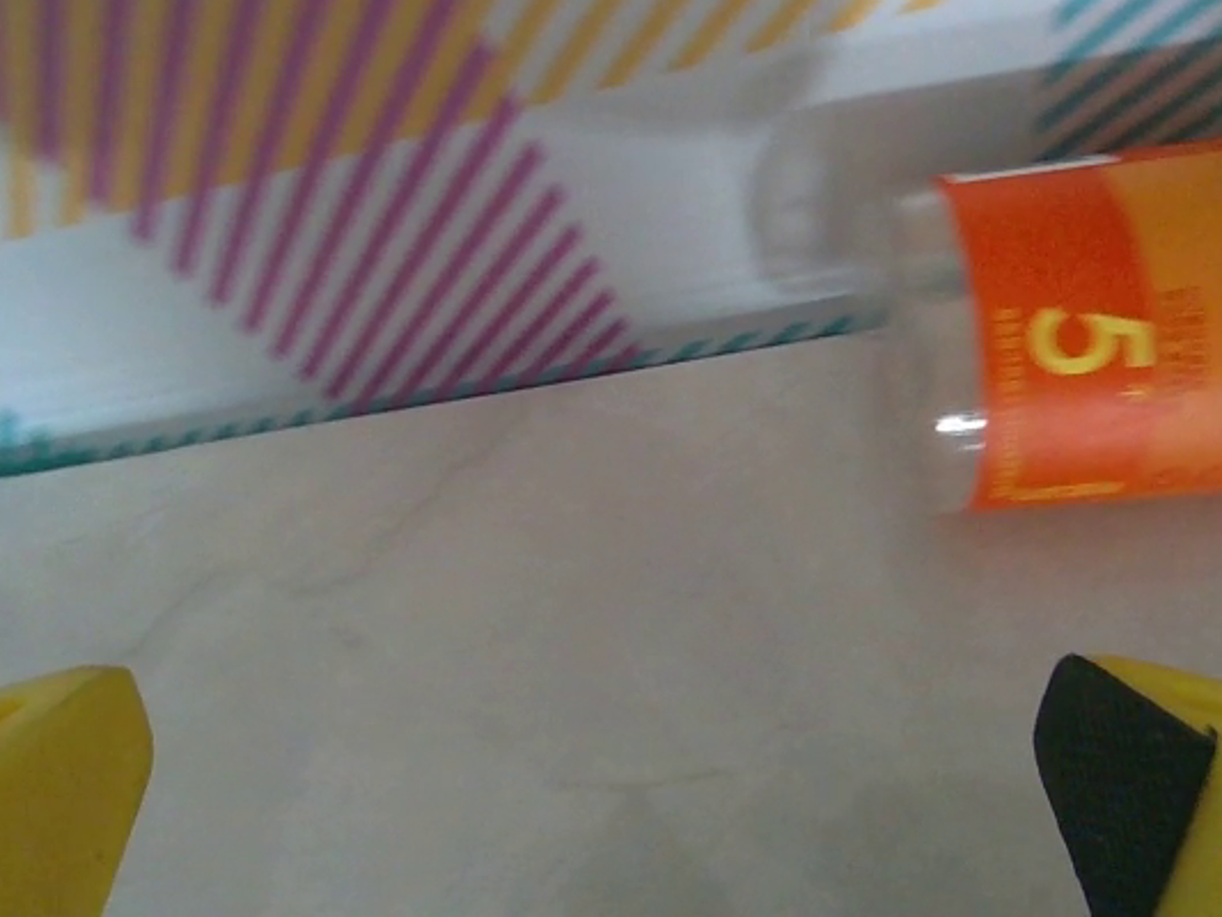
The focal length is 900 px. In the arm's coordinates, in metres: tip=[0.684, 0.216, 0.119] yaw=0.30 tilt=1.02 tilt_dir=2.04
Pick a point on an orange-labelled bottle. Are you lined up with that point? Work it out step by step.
Orange-labelled bottle: pixel (1140, 356)
Going straight down, the gripper lands at: (727, 794)
Gap right in the picture ≈ 0.072 m
Gap up in the picture ≈ 0.048 m
Picture right, in the arm's axes = (cos(yaw), sin(yaw)) = (cos(0.30), sin(0.30)) = (0.955, 0.296)
Picture up, in the arm's axes = (-sin(yaw), cos(yaw)) = (-0.296, 0.955)
Move = gap right * picture right + gap up * picture up = 0.072 * (0.955, 0.296) + 0.048 * (-0.296, 0.955) = (0.055, 0.067) m
Target = tip + move = (0.684, 0.216) + (0.055, 0.067) = (0.739, 0.283) m
Length of the move = sqrt(0.055^2 + 0.067^2) = 0.087 m
Lined up (within 0.02 m)? 0.087 >= 0.02, so no
